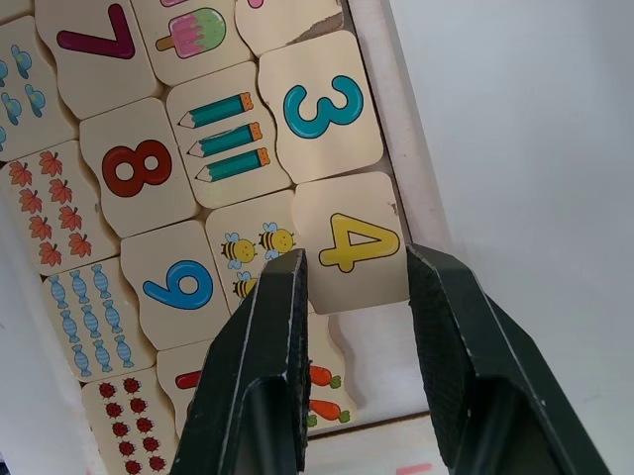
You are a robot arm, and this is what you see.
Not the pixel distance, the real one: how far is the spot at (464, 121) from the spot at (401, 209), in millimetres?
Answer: 28 millimetres
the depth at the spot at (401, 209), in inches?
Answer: 4.2 inches
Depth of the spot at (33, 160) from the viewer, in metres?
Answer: 0.113 metres
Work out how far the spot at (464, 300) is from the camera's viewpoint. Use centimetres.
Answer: 7.0 centimetres
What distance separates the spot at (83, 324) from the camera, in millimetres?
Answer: 120 millimetres
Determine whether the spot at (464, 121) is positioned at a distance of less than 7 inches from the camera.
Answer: Yes
